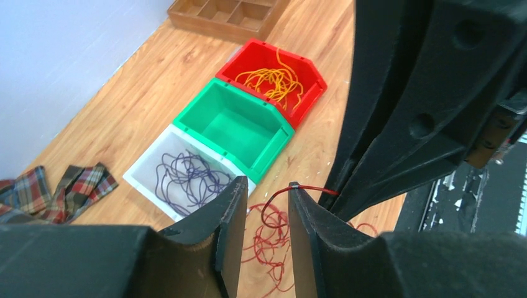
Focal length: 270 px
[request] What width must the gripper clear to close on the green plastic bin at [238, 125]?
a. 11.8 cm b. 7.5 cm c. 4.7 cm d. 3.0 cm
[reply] a.
